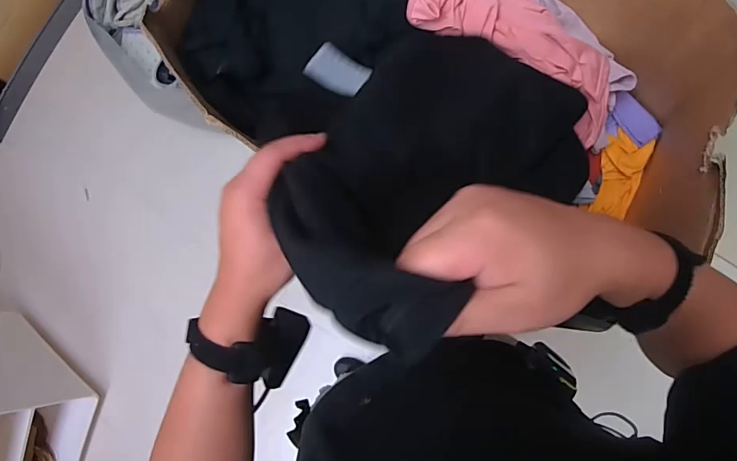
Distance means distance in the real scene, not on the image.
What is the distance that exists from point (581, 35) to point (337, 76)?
16.34 inches

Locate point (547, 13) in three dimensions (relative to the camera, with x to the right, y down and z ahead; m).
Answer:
(0.254, -0.312, 0.615)

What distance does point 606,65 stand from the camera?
648 millimetres

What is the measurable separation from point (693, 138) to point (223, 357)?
826mm

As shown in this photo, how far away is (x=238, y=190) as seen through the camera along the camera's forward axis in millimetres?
337

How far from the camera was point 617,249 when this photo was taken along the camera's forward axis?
0.735 ft

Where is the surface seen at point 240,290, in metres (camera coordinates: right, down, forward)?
(-0.093, 0.045, 0.342)

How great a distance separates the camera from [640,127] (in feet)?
2.513

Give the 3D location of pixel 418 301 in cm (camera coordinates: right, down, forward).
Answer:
(2.1, 3.1, 20.8)

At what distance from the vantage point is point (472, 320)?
0.210 meters

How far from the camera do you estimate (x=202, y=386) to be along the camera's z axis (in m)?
0.342

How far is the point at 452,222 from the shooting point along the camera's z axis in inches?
8.49

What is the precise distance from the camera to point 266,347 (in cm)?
39.3

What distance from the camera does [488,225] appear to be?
0.683 feet

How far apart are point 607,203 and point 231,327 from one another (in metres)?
0.705
